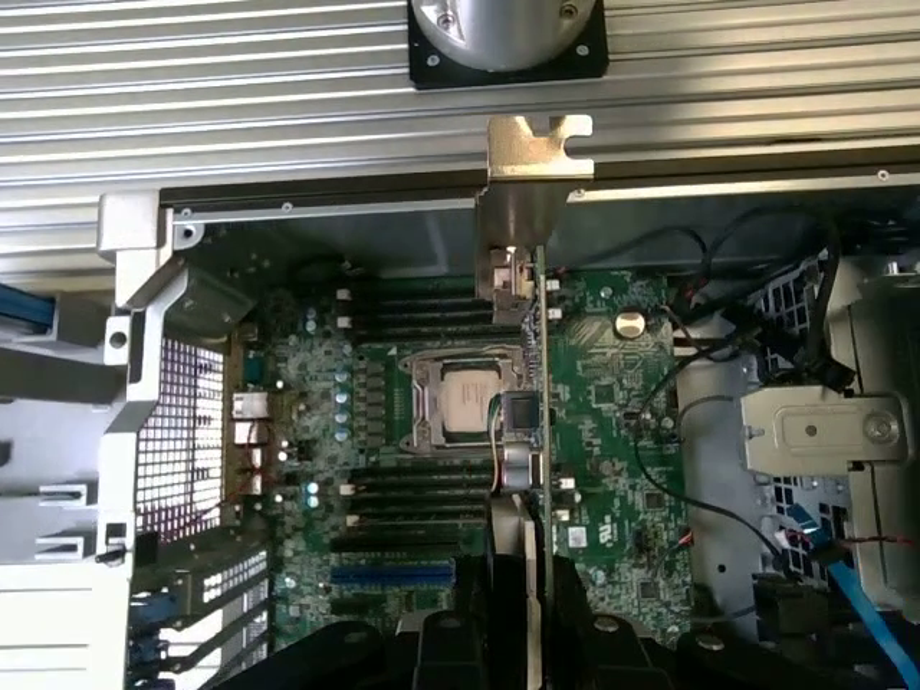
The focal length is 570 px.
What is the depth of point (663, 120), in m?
0.444
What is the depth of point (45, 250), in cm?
45.9
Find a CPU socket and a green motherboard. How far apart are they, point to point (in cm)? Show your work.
CPU socket: at (454, 381), depth ~ 39.6 cm
Green motherboard: at (375, 511), depth ~ 38.7 cm
Gap in the image plane ~ 10.3 cm
Depth gap = 39.6 - 38.7 = 0.9 cm
Straight-line distance = sqrt(gap in the image plane**2 + depth gap**2) = sqrt(10.3**2 + 0.9**2) = 10.3 cm
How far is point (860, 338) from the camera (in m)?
0.311
